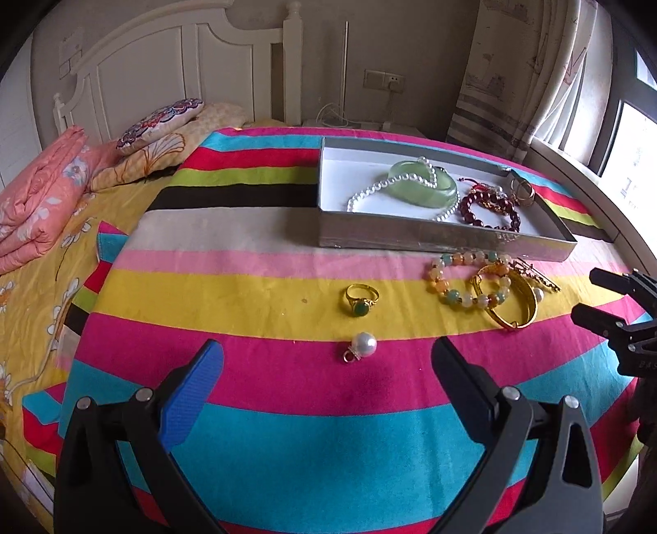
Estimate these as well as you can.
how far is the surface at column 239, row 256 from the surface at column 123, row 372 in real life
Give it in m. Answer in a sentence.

The surface at column 239, row 256 lies at a distance from the surface at column 123, row 372 of about 0.121 meters.

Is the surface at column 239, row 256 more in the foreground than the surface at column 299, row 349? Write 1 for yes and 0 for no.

0

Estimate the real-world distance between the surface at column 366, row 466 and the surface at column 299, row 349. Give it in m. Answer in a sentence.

The surface at column 299, row 349 lies at a distance from the surface at column 366, row 466 of about 0.074 meters.

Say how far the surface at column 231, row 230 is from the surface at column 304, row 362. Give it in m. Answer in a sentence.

The distance from the surface at column 231, row 230 to the surface at column 304, row 362 is 0.131 meters.

